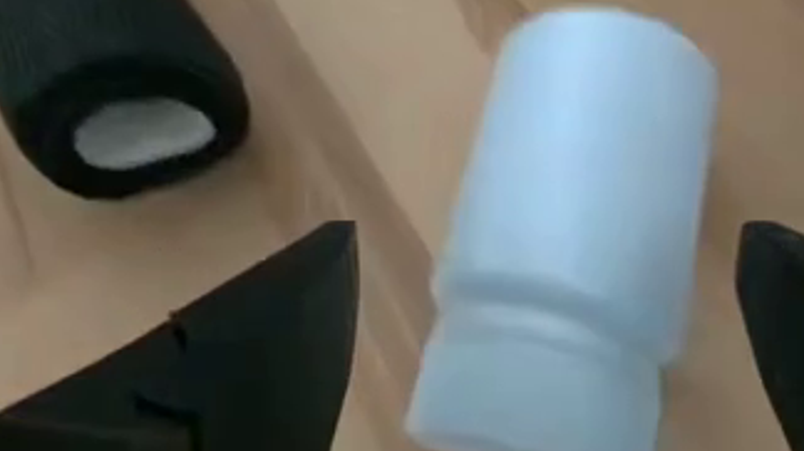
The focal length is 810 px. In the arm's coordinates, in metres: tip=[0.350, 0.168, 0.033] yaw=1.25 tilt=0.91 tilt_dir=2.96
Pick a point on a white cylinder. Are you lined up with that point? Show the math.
White cylinder: pixel (576, 241)
Going straight down, the gripper lands at: (548, 260)
Error right in the image ≈ 0.004 m
Error up in the image ≈ 0.003 m
Image right, in the arm's axes = (cos(yaw), sin(yaw)) = (cos(1.25), sin(1.25)) = (0.315, 0.949)
Image up, in the arm's axes = (-sin(yaw), cos(yaw)) = (-0.949, 0.315)
Move = error right * image right + error up * image up = 0.004 * (0.315, 0.949) + 0.003 * (-0.949, 0.315) = (-0.002, 0.005) m
Goal = tip + move = (0.350, 0.168) + (-0.002, 0.005) = (0.348, 0.173) m
Distance to move = sqrt((-0.002)^2 + 0.005^2) = 0.005 m
Lined up (within 0.02 m)? 0.005 < 0.02, so yes
